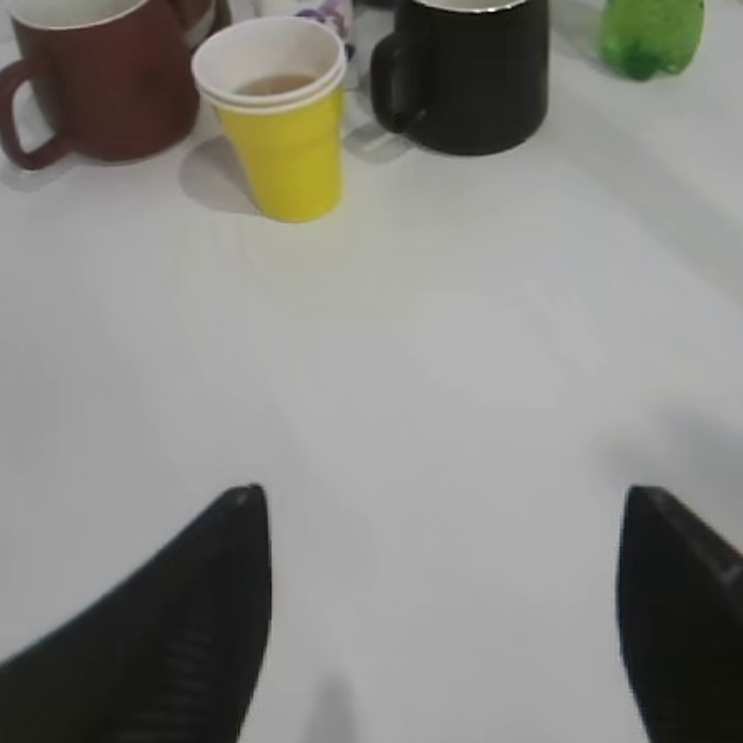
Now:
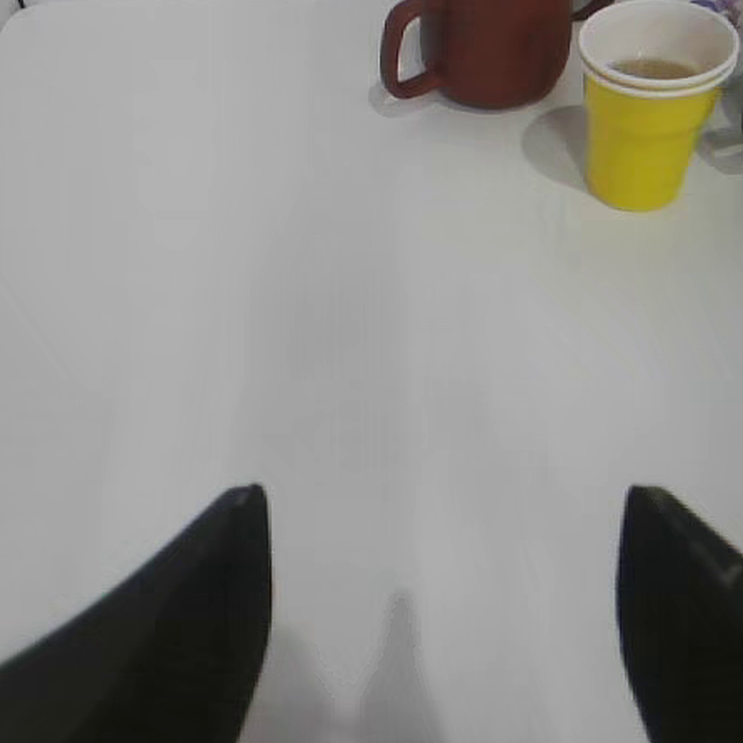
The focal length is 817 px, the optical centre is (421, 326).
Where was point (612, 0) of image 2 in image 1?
[227, 27]
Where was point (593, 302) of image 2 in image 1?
[294, 316]
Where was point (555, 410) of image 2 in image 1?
[287, 431]
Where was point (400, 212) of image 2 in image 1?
[71, 286]
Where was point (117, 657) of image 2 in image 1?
on the gripper
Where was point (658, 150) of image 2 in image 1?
[307, 159]
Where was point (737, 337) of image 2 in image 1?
[428, 308]
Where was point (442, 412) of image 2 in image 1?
[174, 474]
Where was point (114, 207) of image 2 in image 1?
out of view
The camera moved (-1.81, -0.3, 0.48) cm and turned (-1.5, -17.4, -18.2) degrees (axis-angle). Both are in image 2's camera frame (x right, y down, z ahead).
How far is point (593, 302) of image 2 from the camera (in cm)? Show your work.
Same point in image 1: (294, 316)
Lens distortion: small
With the camera's turn undone = (294, 316) rotated by (1.5, 17.4, 18.2) degrees = (553, 295)
Parallax in x = 553 − 593 = -40 px
Pixels from centre = 553 − 421 = 132 px
Depth = (focal length × move right − pixels from centre × move ahead) ÷ parallax = (817 × (-1.81) − 132 × 0.48) ÷ (-40) = (-1478.77 − 63.36) ÷ (-40) = -1542.13 ÷ (-40) = 38.6 cm
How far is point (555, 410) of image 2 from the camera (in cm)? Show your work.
Same point in image 1: (287, 431)
Lens distortion: small
With the camera's turn undone = (287, 431) rotated by (1.5, 17.4, 18.2) degrees = (510, 401)
Parallax in x = 510 − 555 = -45 px
Pixels from centre = 510 − 421 = 89 px
Depth = (focal length × move right − pixels from centre × move ahead) ÷ parallax = (817 × (-1.81) − 89 × 0.48) ÷ (-45) = (-1478.77 − 42.72) ÷ (-45) = -1521.49 ÷ (-45) = 33.8 cm
